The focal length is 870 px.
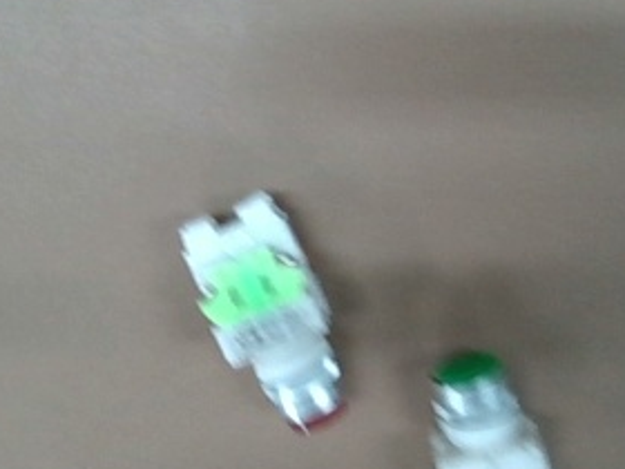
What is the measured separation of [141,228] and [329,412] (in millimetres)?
96

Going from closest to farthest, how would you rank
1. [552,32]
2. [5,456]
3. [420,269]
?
[552,32] < [420,269] < [5,456]

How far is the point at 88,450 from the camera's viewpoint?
0.343 m

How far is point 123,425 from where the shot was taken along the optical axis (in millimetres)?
340

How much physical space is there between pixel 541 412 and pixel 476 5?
0.153m

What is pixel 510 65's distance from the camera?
0.987 ft

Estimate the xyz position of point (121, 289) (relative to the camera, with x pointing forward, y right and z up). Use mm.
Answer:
(327, -72, -21)

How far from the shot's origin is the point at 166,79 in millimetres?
308

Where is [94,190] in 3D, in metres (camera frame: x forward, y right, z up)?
(0.319, -0.080, 0.016)

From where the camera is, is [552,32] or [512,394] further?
[512,394]

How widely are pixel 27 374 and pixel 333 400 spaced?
0.398 ft

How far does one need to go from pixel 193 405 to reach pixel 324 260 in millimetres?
78

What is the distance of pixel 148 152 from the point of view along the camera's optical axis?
315mm

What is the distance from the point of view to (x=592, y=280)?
31.7cm

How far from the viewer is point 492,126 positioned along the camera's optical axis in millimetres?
306

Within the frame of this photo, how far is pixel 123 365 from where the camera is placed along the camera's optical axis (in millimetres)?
334

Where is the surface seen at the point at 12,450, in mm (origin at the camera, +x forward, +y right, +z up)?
(345, -120, -86)

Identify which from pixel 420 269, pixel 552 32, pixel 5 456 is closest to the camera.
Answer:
pixel 552 32

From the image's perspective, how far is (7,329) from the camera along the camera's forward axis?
33.3cm

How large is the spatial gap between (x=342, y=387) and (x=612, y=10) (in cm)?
16.7

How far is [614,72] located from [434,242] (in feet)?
0.284

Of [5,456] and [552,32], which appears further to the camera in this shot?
[5,456]
